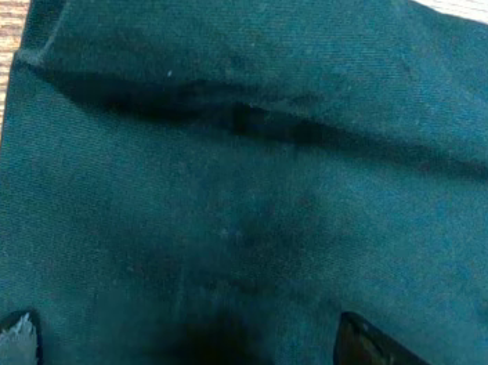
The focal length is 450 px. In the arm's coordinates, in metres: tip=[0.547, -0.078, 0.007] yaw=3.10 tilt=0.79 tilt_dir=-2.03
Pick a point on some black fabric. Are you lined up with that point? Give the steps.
Black fabric: at (299, 162)
Where the gripper would land if it went straight down: (158, 328)
Error right in the image ≈ 0.042 m
Error up in the image ≈ 0.047 m
Image right, in the arm's axes = (cos(yaw), sin(yaw)) = (cos(3.10), sin(3.10)) = (-0.999, 0.042)
Image up, in the arm's axes = (-sin(yaw), cos(yaw)) = (-0.042, -0.999)
Move = error right × image right + error up × image up = 0.042 × (-0.999, 0.042) + 0.047 × (-0.042, -0.999) = (-0.044, -0.045) m
New position = tip + move = (0.547, -0.078) + (-0.044, -0.045) = (0.503, -0.123) m
Length of the move = √((-0.044)² + (-0.045)²) = 0.063 m
Lined up (within 0.02 m)? 0.063 ≥ 0.02, so no
